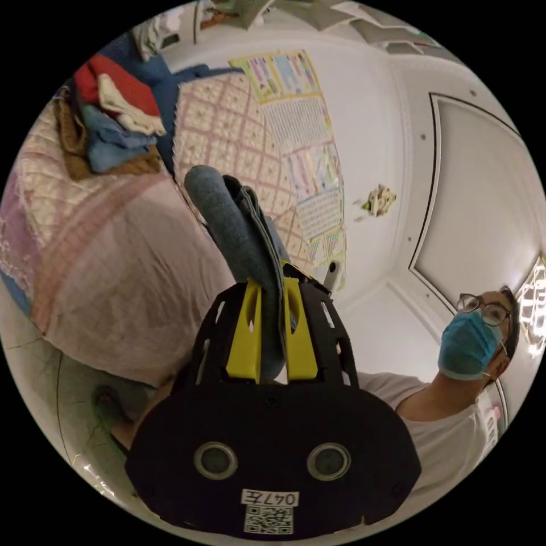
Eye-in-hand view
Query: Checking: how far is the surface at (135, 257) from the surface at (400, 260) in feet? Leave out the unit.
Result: 12.2
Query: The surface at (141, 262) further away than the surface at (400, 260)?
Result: No.
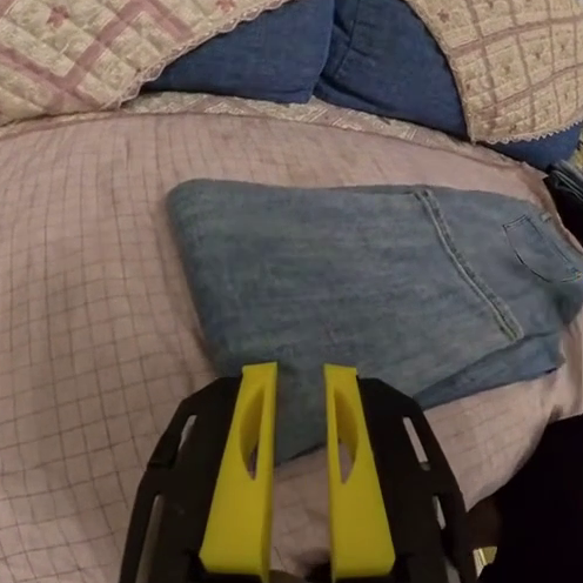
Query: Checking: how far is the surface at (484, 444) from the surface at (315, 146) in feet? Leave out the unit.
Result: 1.5
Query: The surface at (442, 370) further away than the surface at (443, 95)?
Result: No.
